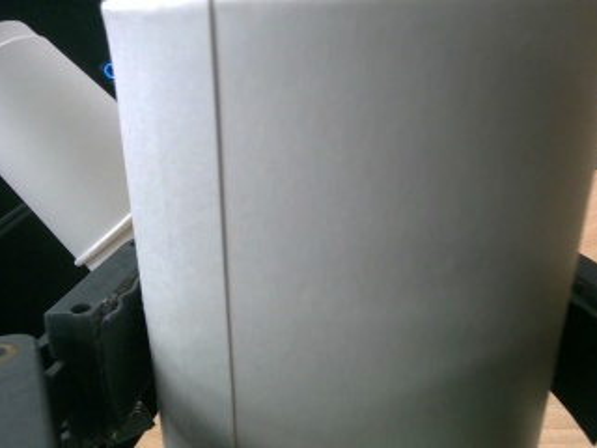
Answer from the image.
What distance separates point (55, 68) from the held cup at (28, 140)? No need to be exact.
4 centimeters
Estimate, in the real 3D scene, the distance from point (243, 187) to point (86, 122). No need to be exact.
20 centimeters
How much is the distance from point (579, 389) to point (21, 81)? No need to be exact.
25 centimeters
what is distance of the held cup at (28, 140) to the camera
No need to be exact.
21 centimeters
